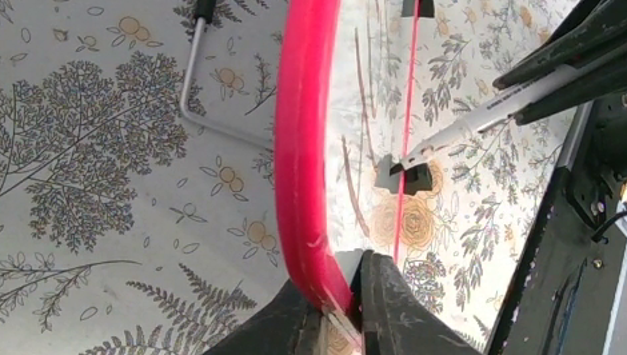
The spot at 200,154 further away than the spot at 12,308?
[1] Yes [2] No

[1]

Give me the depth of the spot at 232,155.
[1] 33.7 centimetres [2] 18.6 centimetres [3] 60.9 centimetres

[1]

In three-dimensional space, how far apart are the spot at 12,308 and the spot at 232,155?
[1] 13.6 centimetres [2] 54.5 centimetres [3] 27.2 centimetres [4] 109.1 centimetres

[1]

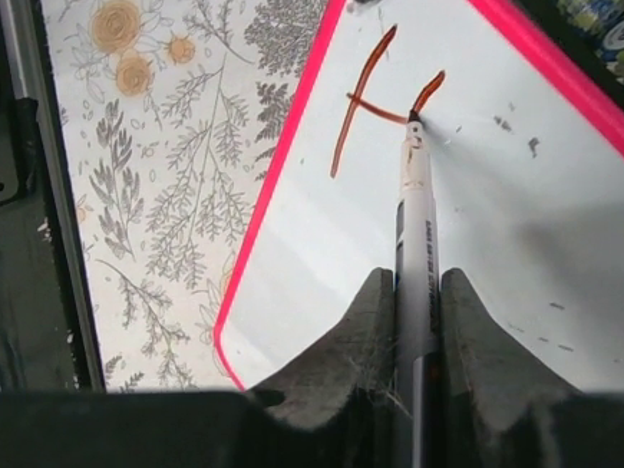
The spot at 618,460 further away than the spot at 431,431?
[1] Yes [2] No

[2]

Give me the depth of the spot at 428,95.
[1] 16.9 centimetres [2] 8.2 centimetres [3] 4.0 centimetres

[1]

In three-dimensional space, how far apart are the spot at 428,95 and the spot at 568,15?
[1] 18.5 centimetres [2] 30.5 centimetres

[1]

